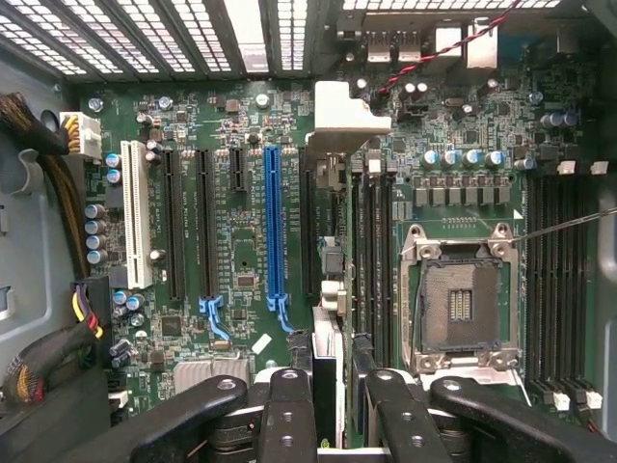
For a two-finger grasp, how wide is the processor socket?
7.7 cm

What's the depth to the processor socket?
24.0 cm

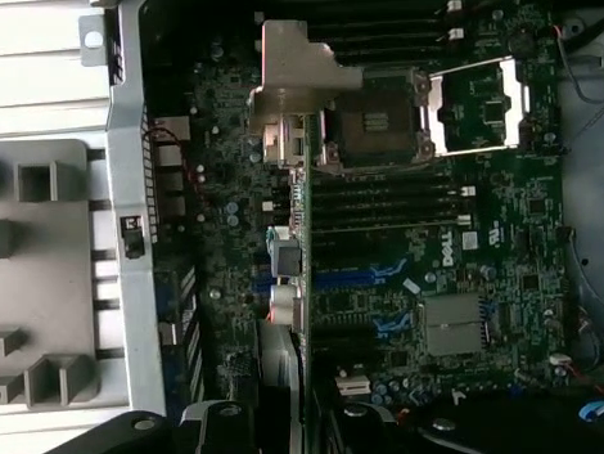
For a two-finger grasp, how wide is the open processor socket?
7.5 cm

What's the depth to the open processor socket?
37.9 cm

